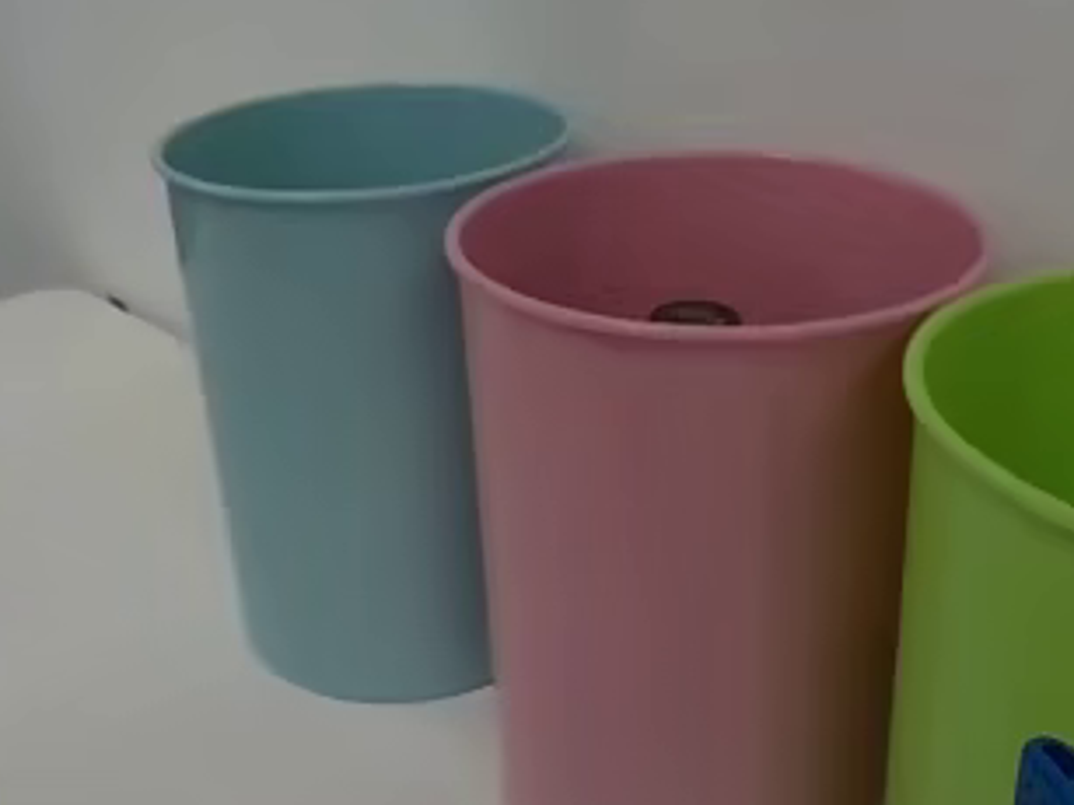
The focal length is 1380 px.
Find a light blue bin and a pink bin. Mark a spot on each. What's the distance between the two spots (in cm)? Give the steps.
Light blue bin: pixel (355, 397), depth ≈ 50.2 cm
Pink bin: pixel (708, 572), depth ≈ 38.9 cm
Offset in the image plane ≈ 12.2 cm
Depth offset = 50.2 - 38.9 = 11.3 cm
Distance = √(offset in the image plane² + depth offset²) = √(12.2² + 11.3²) = 16.6 cm
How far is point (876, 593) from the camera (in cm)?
39.9
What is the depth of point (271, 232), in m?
0.477
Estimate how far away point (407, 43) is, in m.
0.645
